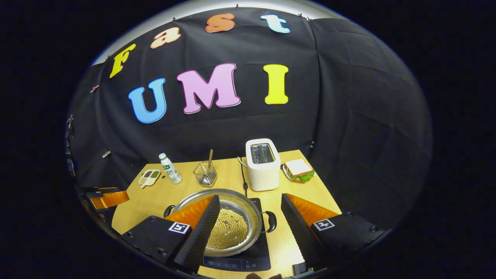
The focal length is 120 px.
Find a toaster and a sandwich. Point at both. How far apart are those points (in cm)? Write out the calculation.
Toaster: at (262, 164), depth ≈ 45.2 cm
Sandwich: at (298, 170), depth ≈ 53.2 cm
Difference across the image ≈ 18.6 cm
Depth difference = 53.2 - 45.2 = 8.0 cm
Straight-line distance = sqrt(difference across the image^2 + depth difference^2) = sqrt(18.6^2 + 8.0^2) = 20.2 cm
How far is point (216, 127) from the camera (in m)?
0.820
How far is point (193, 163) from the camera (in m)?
0.782
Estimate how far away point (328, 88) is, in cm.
71.6
